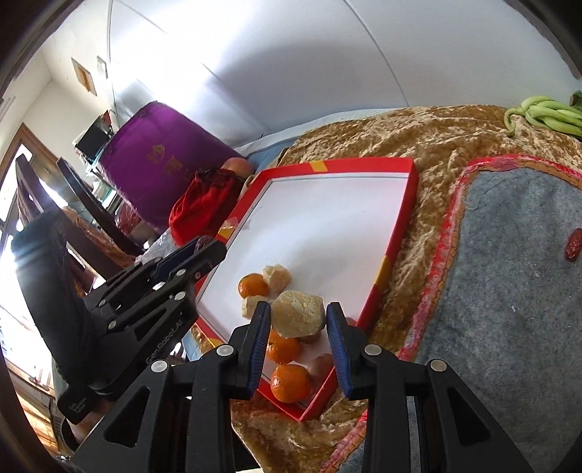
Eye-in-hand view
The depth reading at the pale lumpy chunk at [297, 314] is 117 millimetres.
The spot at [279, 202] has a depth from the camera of 332 millimetres.
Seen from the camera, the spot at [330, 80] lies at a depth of 311 millimetres.
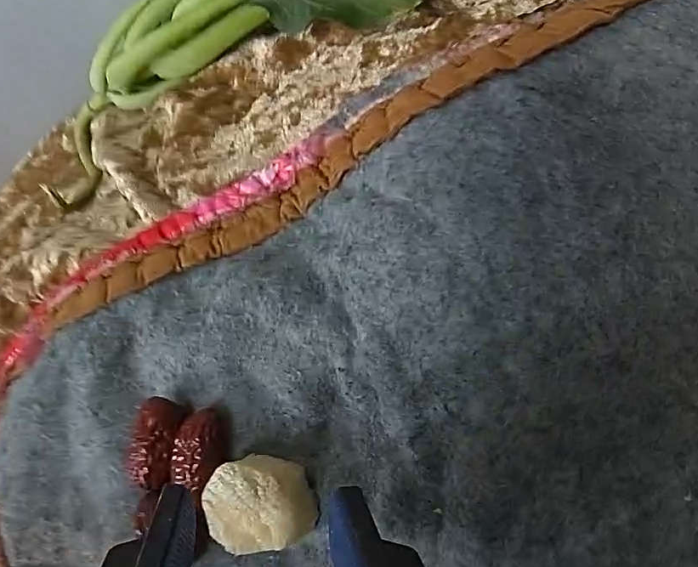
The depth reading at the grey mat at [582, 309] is 110 millimetres.
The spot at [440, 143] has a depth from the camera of 131 millimetres.
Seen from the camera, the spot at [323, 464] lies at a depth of 134 millimetres.
